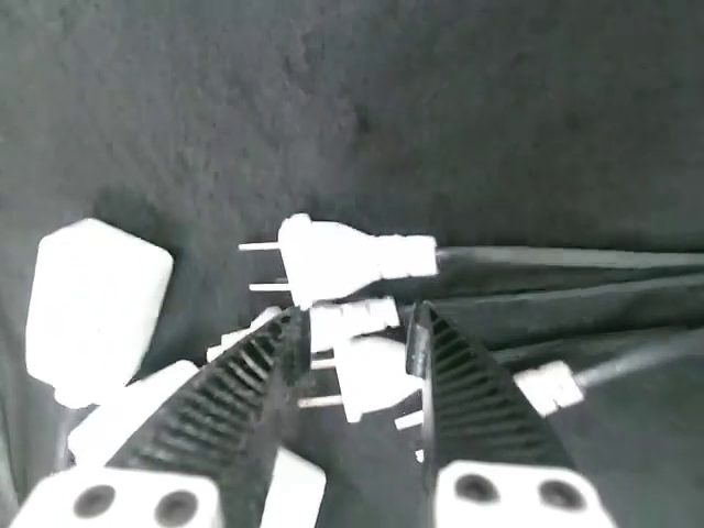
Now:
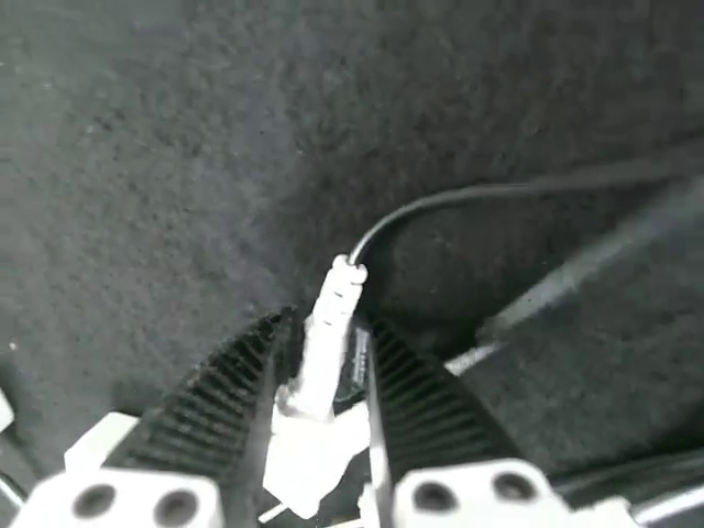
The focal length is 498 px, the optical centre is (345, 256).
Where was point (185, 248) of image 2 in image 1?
[215, 56]
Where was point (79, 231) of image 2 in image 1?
[104, 16]
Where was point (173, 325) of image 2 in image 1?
[180, 136]
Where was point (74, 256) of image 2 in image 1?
[90, 43]
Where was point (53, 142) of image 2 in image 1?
out of view
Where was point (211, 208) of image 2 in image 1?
[254, 19]
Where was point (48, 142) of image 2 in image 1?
out of view
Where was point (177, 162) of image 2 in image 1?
out of view
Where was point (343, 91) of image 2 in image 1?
out of view
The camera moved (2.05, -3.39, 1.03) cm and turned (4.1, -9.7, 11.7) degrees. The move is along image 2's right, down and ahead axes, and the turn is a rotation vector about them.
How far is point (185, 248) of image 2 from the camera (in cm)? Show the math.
In image 1: (215, 56)
Lens distortion: small
With the camera's turn undone = (215, 56) rotated by (-4.1, 9.7, -11.7) degrees = (272, 122)
Shift in y = 122 − 248 = -126 px
Pixels from centre = 122 − 256 = -134 px
Depth = (focal length × move down − pixels from centre × move ahead) / shift = (498 × (-3.39) − (-134) × 1.03) / (-126) = (-1688.22 − (-138.02)) / (-126) = -1550.2 / (-126) = 12.3 cm
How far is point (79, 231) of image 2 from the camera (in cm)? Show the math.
In image 1: (104, 16)
Lens distortion: small
With the camera's turn undone = (104, 16) rotated by (-4.1, 9.7, -11.7) degrees = (170, 113)
Shift in y = 113 − 231 = -118 px
Pixels from centre = 113 − 256 = -143 px
Depth = (focal length × move down − pixels from centre × move ahead) / shift = (498 × (-3.39) − (-143) × 1.03) / (-118) = (-1688.22 − (-147.29)) / (-118) = -1540.93 / (-118) = 13.1 cm
